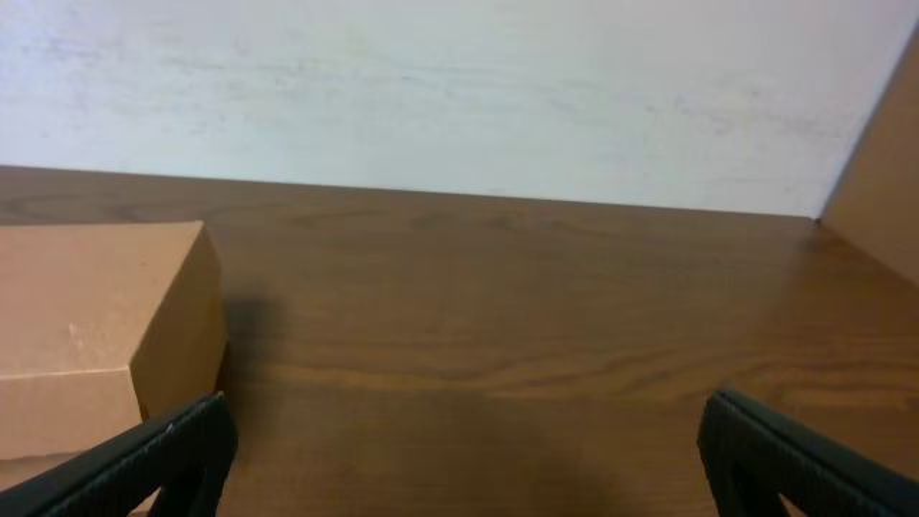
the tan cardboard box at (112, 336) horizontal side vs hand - left
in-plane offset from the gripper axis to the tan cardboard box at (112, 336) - left by 15 cm, down by 4 cm
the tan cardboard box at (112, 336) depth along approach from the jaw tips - 9 cm
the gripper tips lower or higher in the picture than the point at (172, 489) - higher
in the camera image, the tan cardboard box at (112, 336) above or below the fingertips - above
